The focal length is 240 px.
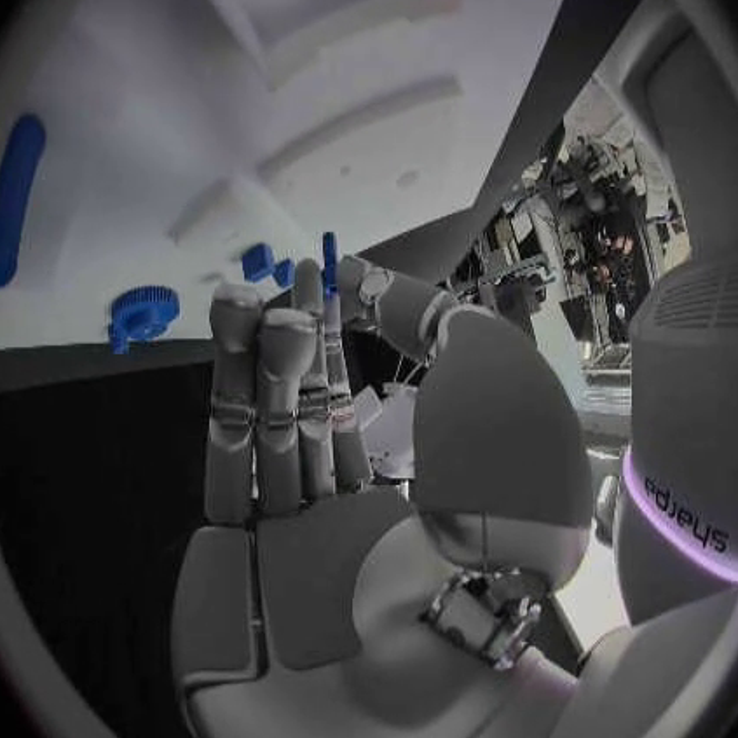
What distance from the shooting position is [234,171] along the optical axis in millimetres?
91

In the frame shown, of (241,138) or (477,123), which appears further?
(477,123)

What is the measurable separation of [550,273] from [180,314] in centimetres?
166.5

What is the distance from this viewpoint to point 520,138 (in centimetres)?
12.9

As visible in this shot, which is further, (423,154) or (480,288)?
(480,288)

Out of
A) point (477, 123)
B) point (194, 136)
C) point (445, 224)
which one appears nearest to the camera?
point (194, 136)

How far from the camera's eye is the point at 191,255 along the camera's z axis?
0.426ft

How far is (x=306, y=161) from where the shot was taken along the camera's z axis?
102mm

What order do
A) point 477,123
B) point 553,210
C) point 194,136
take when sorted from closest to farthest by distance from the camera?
point 194,136 < point 477,123 < point 553,210

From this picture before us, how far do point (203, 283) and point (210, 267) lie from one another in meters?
0.025

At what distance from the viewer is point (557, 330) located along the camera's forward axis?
2.748m

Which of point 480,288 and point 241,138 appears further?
point 480,288

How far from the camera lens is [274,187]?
113 millimetres

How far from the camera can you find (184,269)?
13.9 cm

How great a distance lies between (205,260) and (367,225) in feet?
0.462

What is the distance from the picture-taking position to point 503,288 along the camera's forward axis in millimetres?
1154

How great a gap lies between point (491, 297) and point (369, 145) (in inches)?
48.14

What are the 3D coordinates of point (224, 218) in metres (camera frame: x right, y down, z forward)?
(-0.090, -0.073, 0.117)

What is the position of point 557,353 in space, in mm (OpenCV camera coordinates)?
(2798, -152, 2807)

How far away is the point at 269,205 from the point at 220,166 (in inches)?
1.66

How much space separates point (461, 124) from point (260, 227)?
0.472 ft

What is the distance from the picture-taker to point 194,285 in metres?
0.165

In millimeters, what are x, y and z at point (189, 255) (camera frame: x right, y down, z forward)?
(-127, -62, 129)
